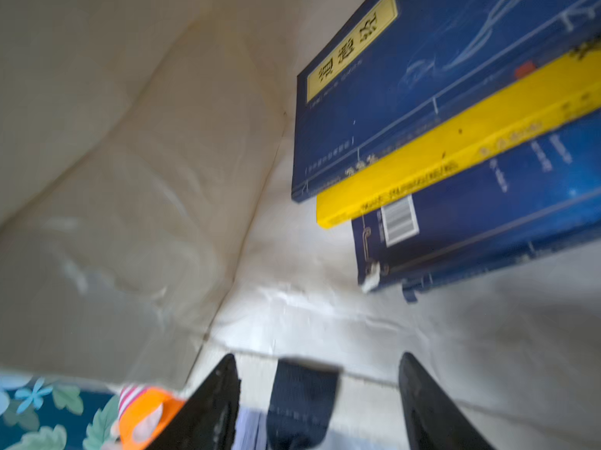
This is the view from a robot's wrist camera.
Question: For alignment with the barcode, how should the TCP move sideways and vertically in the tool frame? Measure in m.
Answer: 0.056 right, then 0.017 up

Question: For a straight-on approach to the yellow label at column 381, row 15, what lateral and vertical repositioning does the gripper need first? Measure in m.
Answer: 0.049 right, then 0.127 up

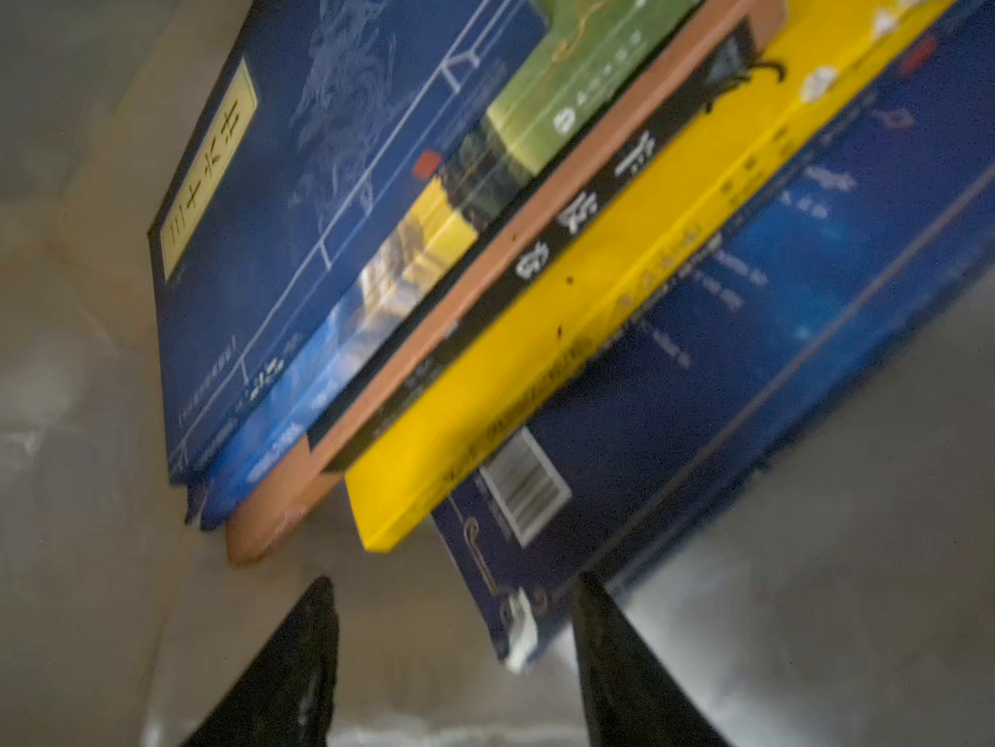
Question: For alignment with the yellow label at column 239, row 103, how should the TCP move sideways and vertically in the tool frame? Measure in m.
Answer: 0.077 left, then 0.094 up

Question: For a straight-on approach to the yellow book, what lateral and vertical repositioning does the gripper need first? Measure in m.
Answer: 0.076 right, then 0.104 up

